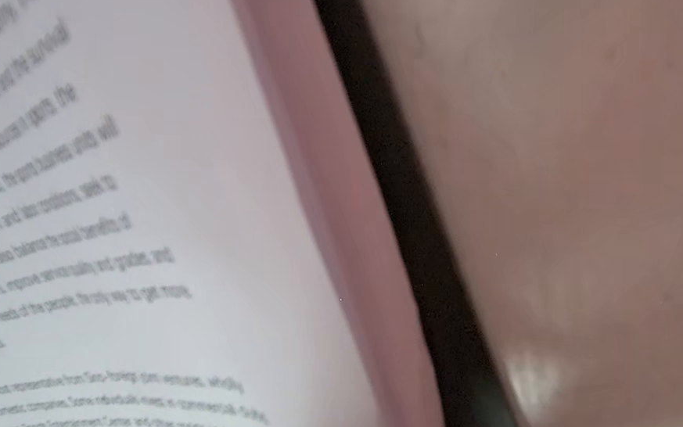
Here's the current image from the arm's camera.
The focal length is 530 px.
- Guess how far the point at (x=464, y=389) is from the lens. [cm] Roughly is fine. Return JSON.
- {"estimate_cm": 8}
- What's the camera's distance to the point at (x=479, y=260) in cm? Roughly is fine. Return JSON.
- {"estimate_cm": 7}
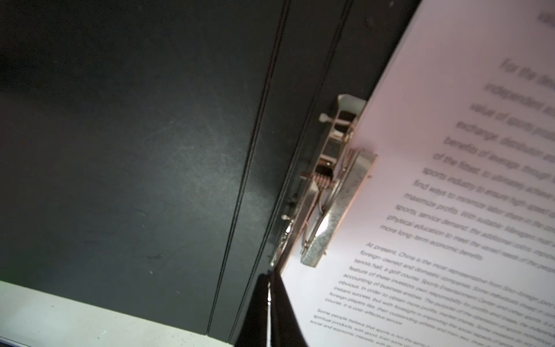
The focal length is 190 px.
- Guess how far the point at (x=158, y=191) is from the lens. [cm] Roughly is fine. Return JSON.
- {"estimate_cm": 11}
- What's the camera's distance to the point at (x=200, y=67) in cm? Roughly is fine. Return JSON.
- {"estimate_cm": 8}
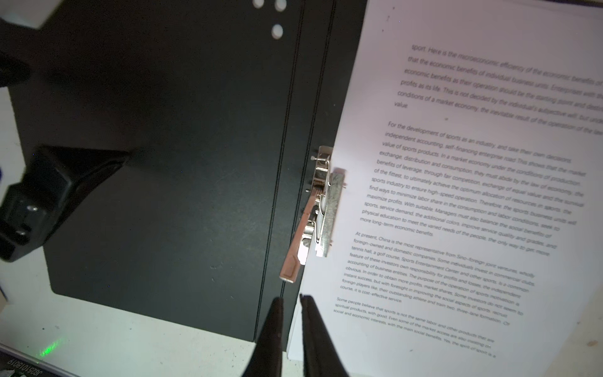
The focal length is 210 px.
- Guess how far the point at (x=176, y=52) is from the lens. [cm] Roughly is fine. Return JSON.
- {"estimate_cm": 15}
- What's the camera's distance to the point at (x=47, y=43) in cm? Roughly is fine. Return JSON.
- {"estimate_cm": 16}
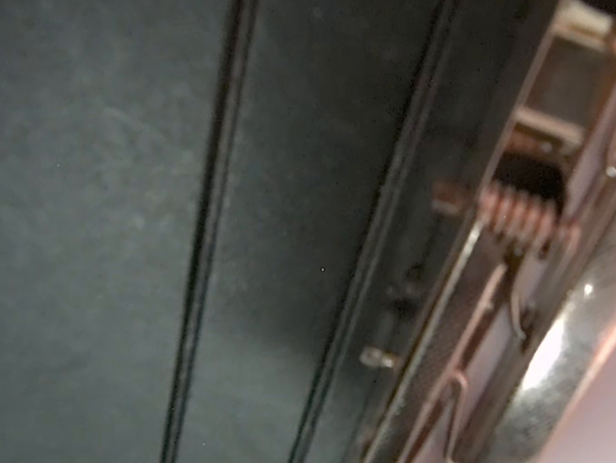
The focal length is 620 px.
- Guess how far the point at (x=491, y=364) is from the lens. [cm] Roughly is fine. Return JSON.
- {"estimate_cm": 8}
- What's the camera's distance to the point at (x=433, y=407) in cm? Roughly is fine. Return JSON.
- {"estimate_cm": 9}
